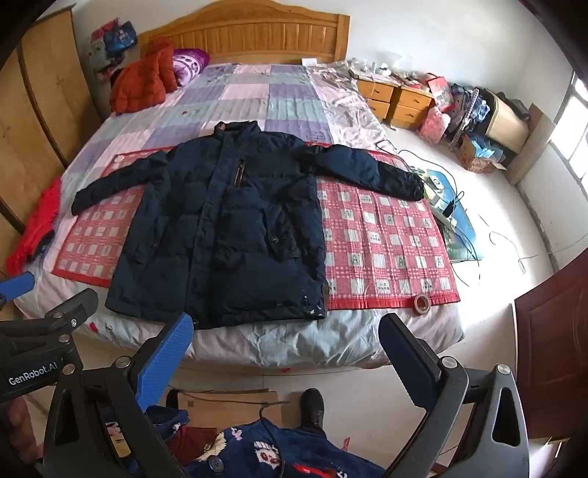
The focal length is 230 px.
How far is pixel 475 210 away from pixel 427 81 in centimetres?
148.1

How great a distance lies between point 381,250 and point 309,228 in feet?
0.794

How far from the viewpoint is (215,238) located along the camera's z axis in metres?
0.542

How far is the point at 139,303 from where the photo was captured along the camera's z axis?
43.7 cm

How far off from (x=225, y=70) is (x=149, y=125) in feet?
3.429

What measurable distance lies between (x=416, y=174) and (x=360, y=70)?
1.685 meters

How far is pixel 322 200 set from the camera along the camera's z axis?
0.697 meters

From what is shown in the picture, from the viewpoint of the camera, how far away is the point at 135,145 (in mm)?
905

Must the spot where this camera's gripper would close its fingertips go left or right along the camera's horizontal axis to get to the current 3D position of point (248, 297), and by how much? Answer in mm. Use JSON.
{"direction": "left", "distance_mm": 90}

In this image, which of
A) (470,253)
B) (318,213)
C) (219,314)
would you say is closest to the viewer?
(219,314)

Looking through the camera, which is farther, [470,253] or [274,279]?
[470,253]

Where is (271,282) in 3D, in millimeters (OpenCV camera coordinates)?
(-41, 73, 470)

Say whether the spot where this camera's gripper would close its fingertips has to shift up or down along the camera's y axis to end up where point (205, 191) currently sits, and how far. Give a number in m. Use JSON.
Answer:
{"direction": "up", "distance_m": 0.204}

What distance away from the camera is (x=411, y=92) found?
64.78 inches

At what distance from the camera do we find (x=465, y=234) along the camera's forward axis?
86.1 cm

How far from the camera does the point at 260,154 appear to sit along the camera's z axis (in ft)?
2.369

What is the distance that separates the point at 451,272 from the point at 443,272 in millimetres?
37

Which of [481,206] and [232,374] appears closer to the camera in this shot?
[232,374]

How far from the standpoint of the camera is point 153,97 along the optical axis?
1123 mm

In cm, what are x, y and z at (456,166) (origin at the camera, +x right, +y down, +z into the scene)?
(179.6, -88.6, 185.4)

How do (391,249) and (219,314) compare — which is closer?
(219,314)

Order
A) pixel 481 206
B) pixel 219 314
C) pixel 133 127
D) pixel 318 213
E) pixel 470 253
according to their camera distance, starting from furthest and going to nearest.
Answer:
pixel 481 206 → pixel 133 127 → pixel 470 253 → pixel 318 213 → pixel 219 314

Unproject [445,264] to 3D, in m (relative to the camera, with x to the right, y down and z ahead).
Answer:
(0.506, 0.055, 0.616)

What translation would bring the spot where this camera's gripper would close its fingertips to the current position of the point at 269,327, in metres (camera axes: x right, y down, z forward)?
(-0.048, 0.135, 0.337)

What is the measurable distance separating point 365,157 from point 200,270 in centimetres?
69.8

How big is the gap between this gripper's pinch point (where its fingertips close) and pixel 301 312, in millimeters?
330

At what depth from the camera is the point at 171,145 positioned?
888 millimetres
